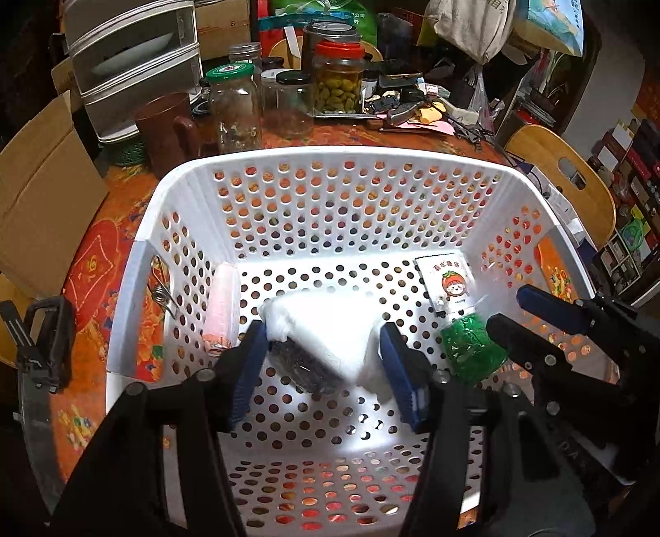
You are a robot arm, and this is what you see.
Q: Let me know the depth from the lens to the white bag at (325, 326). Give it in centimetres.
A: Around 12.9 centimetres.
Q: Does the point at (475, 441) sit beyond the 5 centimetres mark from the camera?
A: Yes
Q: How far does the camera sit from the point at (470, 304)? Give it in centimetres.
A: It's roughly 22.7 centimetres from the lens.
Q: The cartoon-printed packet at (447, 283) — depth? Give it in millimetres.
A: Maybe 234 millimetres.
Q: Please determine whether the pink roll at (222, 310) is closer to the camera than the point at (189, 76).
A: Yes
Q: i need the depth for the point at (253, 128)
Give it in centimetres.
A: Depth: 30.8 centimetres.
